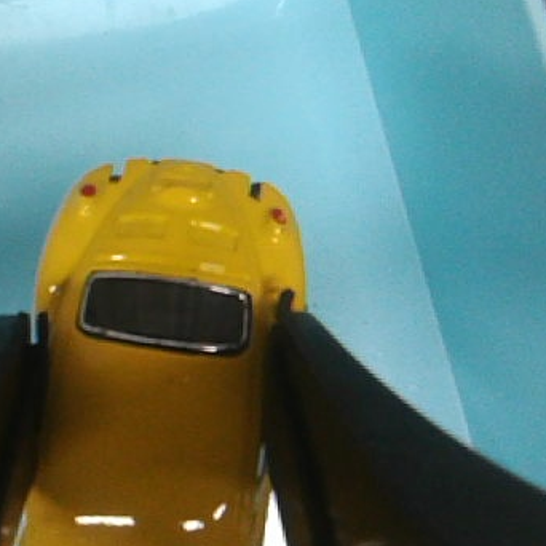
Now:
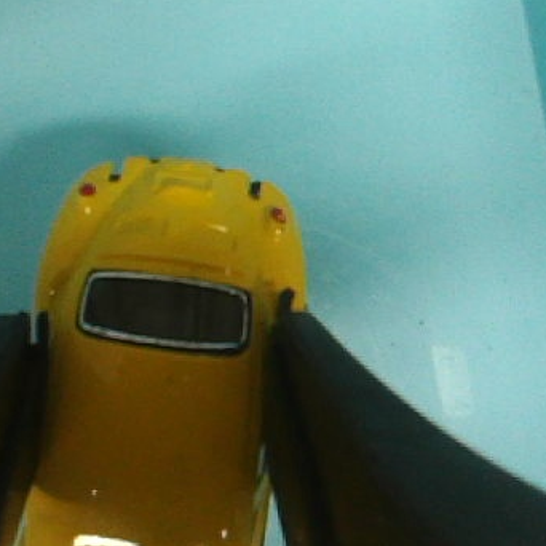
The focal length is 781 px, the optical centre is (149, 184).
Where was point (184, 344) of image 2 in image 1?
moved
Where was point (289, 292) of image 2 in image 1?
on the gripper
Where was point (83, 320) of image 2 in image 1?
moved
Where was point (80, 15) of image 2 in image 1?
[81, 113]
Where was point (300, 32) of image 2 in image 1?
[229, 120]
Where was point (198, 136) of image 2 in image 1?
hidden
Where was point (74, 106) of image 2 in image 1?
[77, 172]
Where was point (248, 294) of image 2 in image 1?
moved
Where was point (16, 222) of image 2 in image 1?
[39, 248]
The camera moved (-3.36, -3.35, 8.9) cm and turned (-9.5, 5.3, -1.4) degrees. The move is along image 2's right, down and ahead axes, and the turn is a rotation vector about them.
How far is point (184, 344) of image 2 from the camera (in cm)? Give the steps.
Same point in image 1: it moved, so can't triangulate
Depth: about 11.1 cm
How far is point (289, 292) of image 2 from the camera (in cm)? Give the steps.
Same point in image 1: it moves with the camera, so can't triangulate
Depth: about 12.7 cm
